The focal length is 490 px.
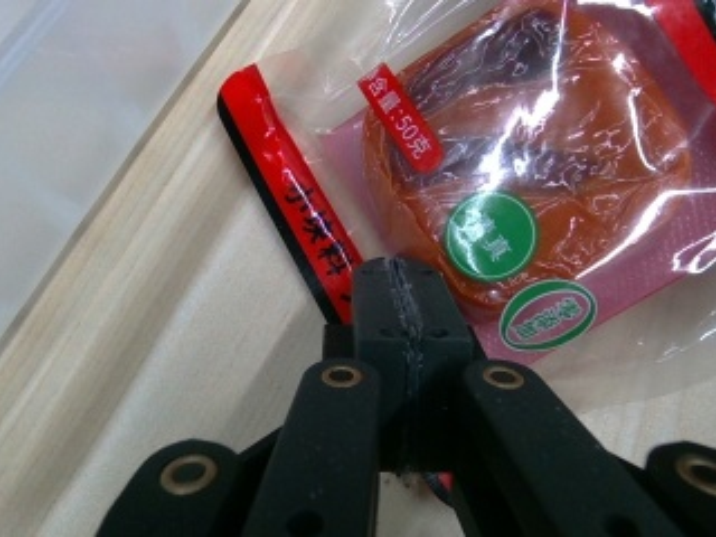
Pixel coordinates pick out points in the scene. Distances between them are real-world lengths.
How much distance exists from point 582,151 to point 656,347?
4.3 cm

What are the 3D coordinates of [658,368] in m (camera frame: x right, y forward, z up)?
(0.061, 0.099, -0.020)

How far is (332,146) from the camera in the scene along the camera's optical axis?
0.11 meters

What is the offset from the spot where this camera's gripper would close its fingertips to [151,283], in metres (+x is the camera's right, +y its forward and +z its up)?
(-0.058, 0.003, 0.003)

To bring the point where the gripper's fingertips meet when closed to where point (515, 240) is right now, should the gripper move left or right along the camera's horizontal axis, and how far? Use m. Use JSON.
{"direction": "right", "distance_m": 0.019}

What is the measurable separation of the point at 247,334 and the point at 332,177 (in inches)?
1.63

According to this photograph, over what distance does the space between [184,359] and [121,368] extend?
0.047 ft

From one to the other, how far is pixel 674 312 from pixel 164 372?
0.11 meters

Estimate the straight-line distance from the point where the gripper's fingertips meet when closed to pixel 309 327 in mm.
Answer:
21

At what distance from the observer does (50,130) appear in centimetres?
8.7

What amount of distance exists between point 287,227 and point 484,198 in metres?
0.05

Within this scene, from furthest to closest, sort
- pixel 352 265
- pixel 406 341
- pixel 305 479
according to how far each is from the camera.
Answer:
pixel 352 265
pixel 406 341
pixel 305 479

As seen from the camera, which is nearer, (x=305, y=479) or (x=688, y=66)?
(x=305, y=479)

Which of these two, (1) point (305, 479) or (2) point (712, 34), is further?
(2) point (712, 34)

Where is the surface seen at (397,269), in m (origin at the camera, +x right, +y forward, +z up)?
(0.007, 0.089, 0.000)

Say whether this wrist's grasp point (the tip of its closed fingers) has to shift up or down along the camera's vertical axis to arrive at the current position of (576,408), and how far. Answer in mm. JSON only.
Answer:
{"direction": "down", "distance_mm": 21}

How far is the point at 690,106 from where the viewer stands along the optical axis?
0.279 ft

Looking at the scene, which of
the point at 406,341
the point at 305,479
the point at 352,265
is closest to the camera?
the point at 305,479

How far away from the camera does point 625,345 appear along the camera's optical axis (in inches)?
3.75

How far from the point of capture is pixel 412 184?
87 mm

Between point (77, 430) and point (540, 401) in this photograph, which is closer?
point (540, 401)

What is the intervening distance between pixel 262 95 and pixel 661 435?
0.12m

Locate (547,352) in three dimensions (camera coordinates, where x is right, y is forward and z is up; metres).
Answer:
(0.033, 0.086, -0.015)

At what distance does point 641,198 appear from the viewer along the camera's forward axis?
0.270ft

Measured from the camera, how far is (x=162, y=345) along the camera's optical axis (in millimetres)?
111

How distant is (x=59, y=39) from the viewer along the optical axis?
0.08 meters

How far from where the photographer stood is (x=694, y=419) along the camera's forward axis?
0.367 feet
